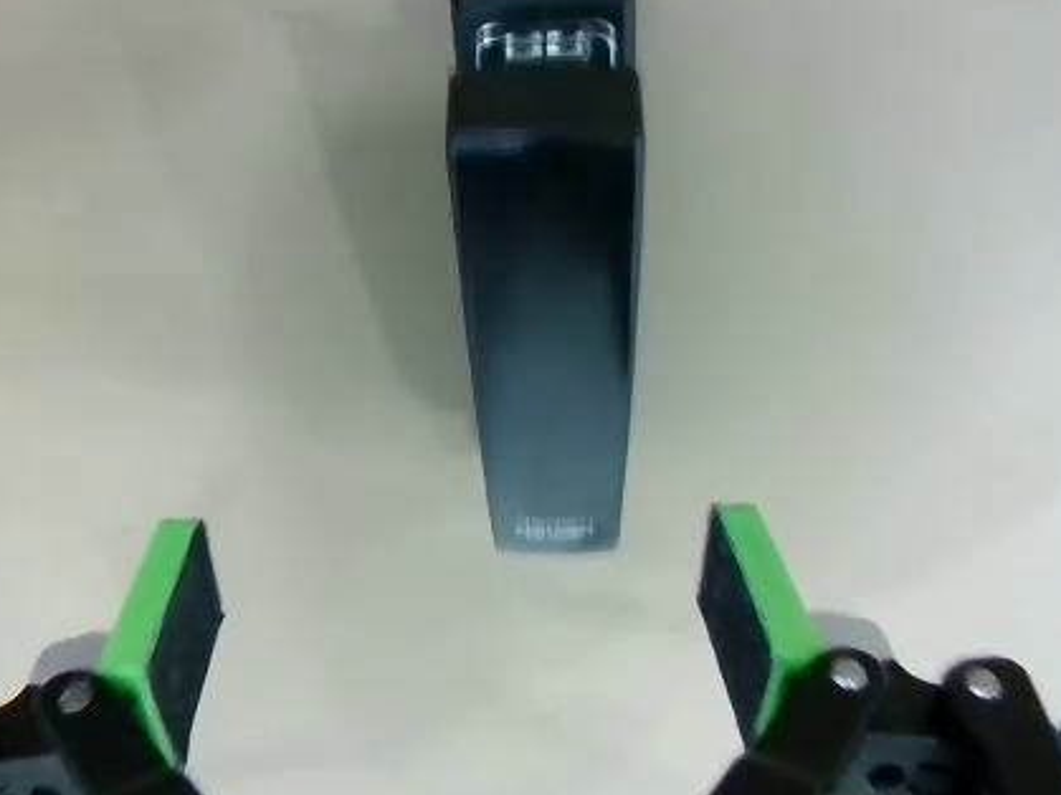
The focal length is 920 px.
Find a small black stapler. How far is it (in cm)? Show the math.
Location: (543, 279)
Edge pixels: (457, 254), (639, 254)
Size in pixels = 639 − 457 = 182 px
Physical size ≈ 2.7 cm
Depth = focal length × physical size ÷ size in pixels = 920 × 2.7 ÷ 182 = 13.6 cm
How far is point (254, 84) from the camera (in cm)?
17.3
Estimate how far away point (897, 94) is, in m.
0.160
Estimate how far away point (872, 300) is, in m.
0.185
